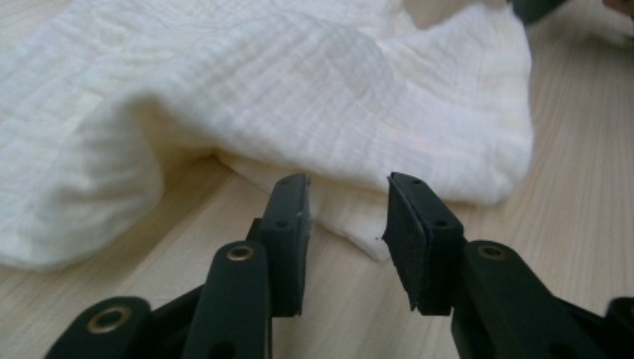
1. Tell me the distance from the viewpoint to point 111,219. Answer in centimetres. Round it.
12
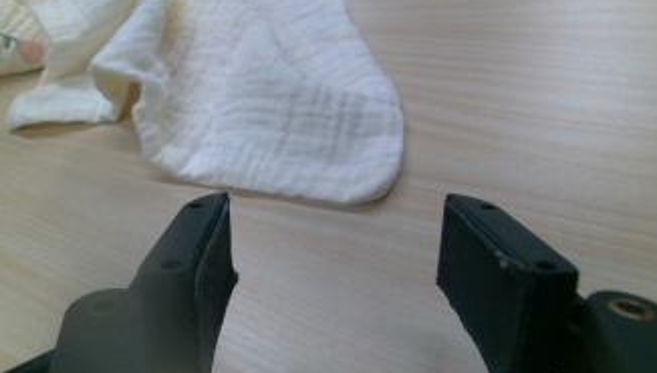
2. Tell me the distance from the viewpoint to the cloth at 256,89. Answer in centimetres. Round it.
22
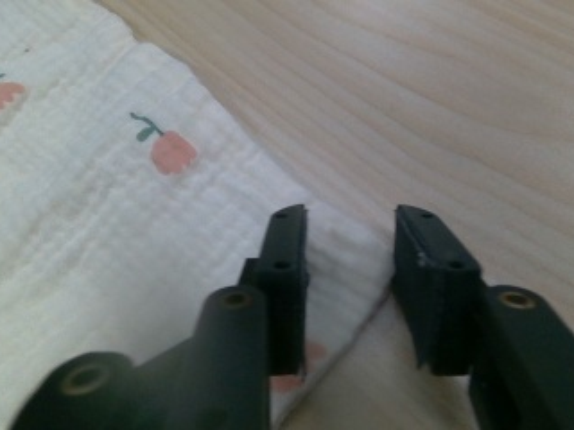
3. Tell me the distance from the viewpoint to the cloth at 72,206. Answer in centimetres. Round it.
14
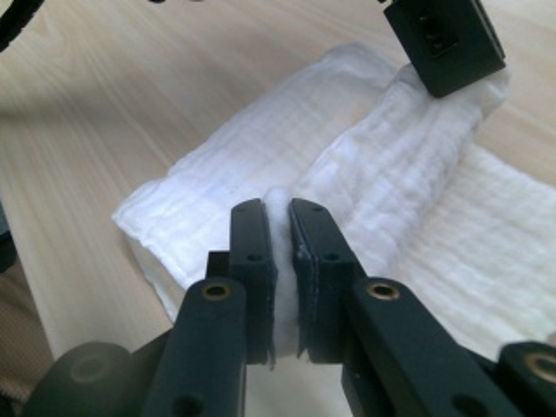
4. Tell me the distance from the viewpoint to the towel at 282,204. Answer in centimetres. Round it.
11
